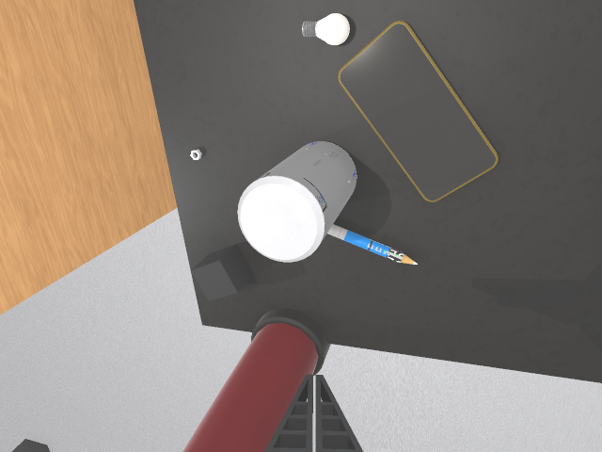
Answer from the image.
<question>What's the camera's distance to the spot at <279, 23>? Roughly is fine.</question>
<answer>35 cm</answer>
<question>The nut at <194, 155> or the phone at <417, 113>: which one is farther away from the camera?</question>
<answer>the nut</answer>
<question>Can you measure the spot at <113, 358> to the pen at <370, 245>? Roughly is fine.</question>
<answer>199 cm</answer>
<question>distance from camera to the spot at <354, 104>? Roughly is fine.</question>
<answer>36 cm</answer>
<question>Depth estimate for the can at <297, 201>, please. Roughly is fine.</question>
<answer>27 cm</answer>
